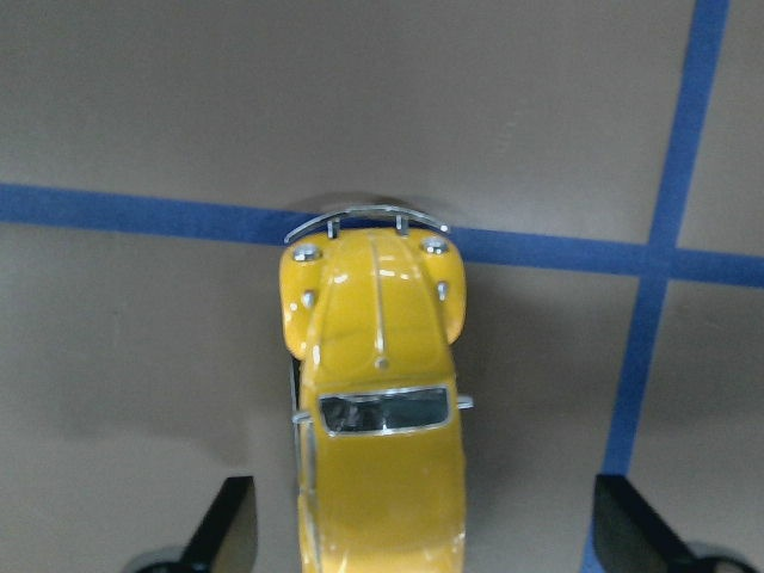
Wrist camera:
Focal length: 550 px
To bring the jaws onto the car at pixel x=373, y=293 vertically in the wrist view, the gripper should travel 2 inches up.
The car at pixel x=373, y=293 appears at a camera distance of 5 inches.
To bring the tool in line with the car at pixel x=373, y=293, nudge it left.
